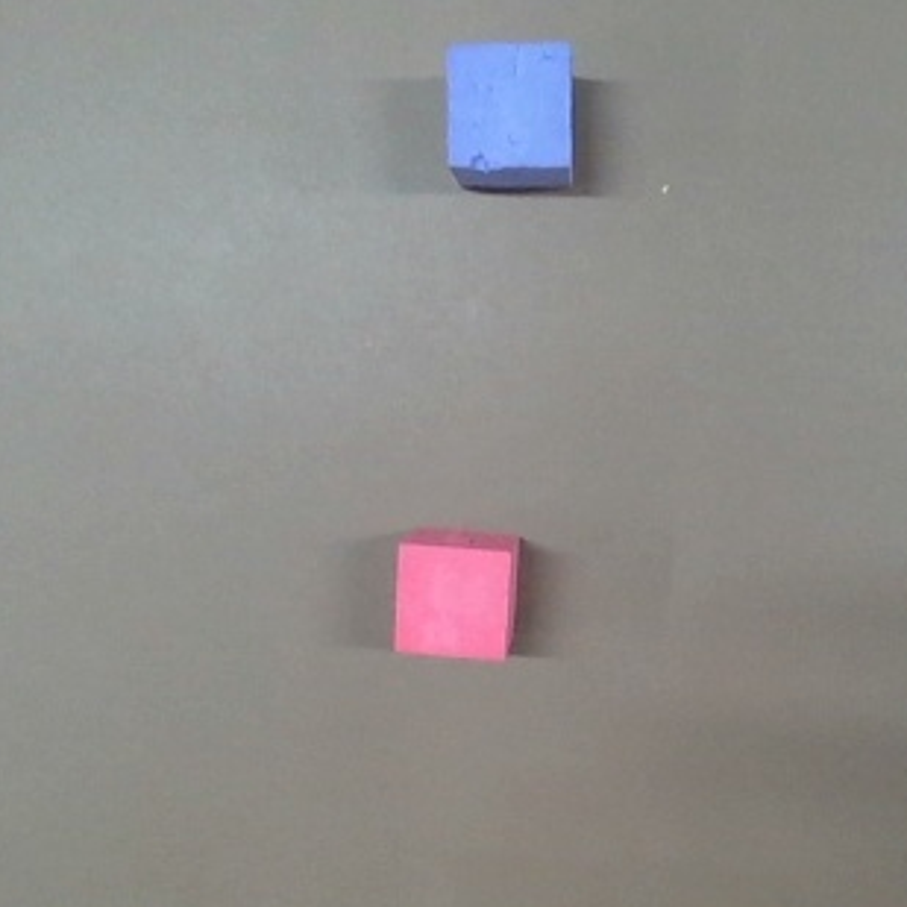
narrower than 4.2 cm, the purple-blue cube at (x=512, y=89)? True or false? -> false
The pinkish-red cube at (x=453, y=573) width? Tell me briefly. -> It measures about 6.2 cm.
